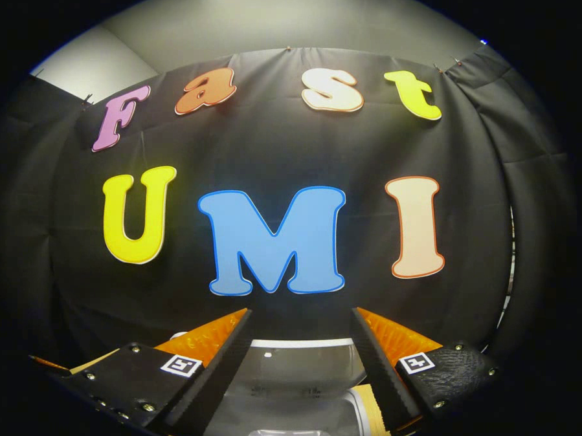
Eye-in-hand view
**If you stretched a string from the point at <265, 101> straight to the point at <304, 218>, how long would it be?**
about 40.0 centimeters

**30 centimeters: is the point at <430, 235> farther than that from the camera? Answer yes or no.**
yes

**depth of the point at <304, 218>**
about 45.3 centimeters

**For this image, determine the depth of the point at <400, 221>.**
about 45.8 centimeters

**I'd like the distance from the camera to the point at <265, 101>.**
about 49.6 centimeters

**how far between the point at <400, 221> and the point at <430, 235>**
about 10.6 centimeters

